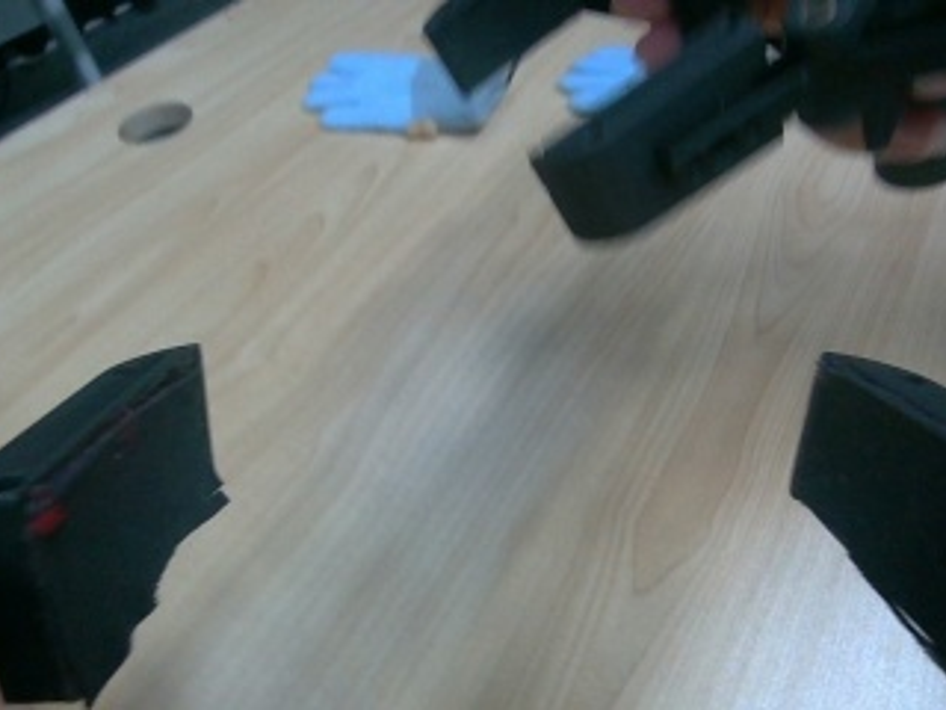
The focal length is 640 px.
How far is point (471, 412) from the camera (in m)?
0.259
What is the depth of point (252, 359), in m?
0.287
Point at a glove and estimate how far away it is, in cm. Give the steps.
Location: (385, 93)
Edges: (309, 89), (501, 99)
Size in the image = sqrt((501 - 309)**2 + (99 - 89)**2) = 192 px
True size ~ 12.8 cm
Distance = focal length * true size / size in the image = 640 * 12.8 / 192 = 42.7 cm
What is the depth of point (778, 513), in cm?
22.2
